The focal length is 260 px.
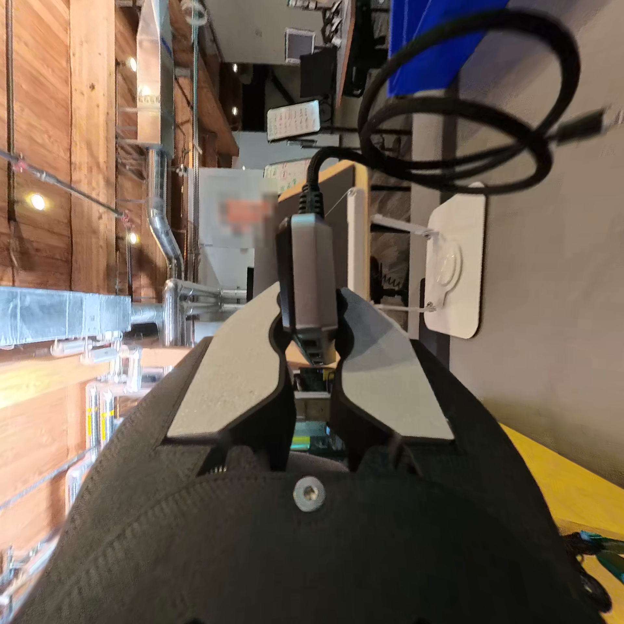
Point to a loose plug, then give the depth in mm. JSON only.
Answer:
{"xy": [580, 126], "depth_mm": 184}

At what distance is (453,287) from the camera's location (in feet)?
1.39

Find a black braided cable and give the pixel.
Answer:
[456, 111]

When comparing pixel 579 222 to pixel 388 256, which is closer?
pixel 579 222

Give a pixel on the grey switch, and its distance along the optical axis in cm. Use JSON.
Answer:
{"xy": [312, 270], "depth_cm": 8.3}

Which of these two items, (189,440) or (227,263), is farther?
(227,263)

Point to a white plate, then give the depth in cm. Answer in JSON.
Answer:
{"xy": [456, 260], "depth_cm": 41.5}

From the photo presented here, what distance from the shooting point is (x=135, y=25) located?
3542 mm

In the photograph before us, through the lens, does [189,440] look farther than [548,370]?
No

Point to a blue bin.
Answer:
(436, 50)

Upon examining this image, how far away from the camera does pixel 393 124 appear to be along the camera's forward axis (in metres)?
2.94

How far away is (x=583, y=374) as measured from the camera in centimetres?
23.2

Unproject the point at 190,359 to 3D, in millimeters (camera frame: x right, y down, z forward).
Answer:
(-39, 15, 84)

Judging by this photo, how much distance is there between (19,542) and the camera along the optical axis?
91.24 inches

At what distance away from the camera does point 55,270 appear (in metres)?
2.60

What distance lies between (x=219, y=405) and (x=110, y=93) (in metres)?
4.18

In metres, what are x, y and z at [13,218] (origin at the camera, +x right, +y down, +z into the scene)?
(-2.502, -0.781, 2.197)

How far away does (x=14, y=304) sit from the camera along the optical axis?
1.47 metres

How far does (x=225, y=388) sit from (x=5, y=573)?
3.89 metres

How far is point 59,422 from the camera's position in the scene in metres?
2.68

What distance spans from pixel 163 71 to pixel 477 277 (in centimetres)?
427.2

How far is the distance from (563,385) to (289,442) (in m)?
0.27
